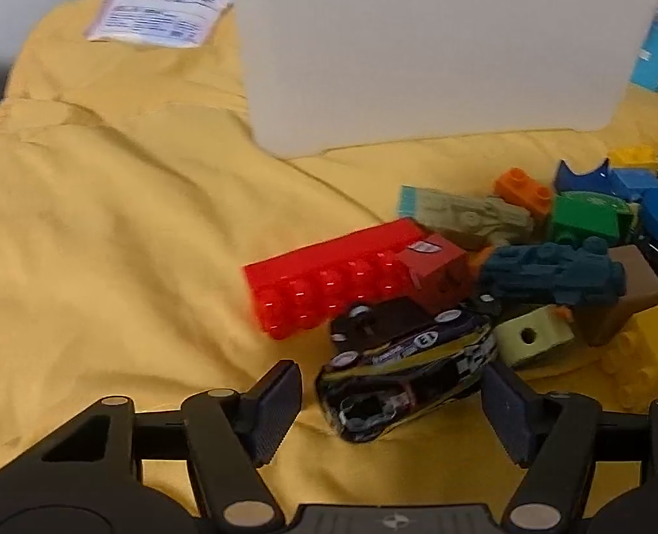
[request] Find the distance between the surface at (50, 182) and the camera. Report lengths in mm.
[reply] 232
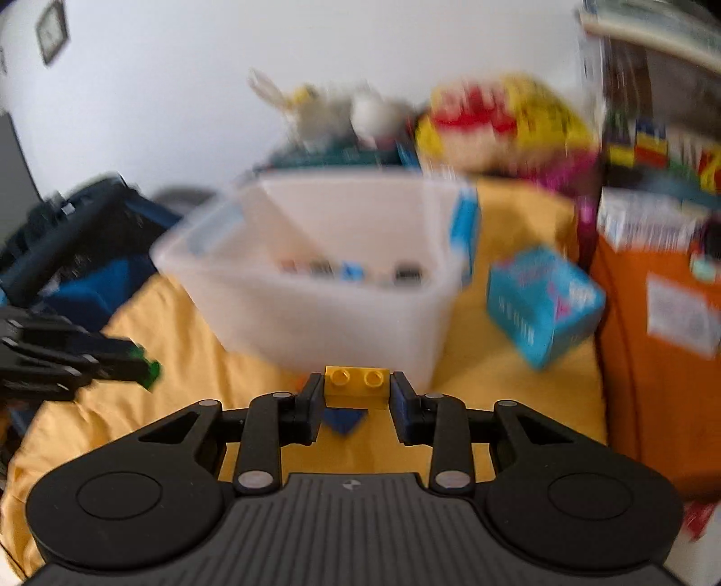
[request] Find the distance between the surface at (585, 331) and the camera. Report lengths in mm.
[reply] 258
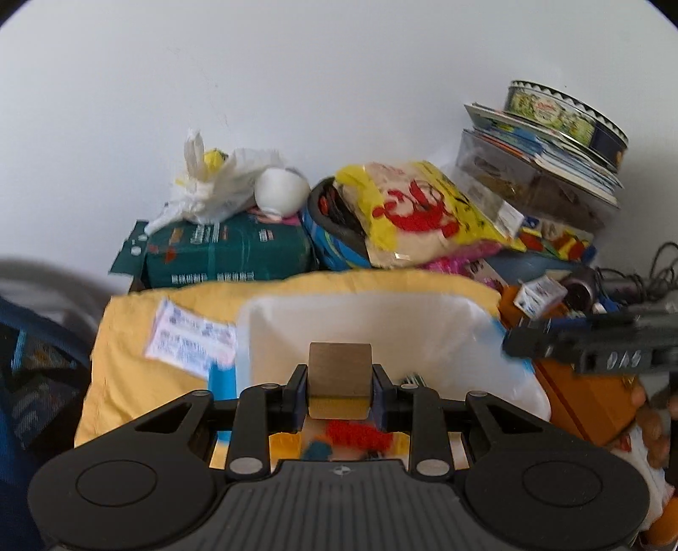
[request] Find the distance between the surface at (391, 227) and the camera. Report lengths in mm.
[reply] 414
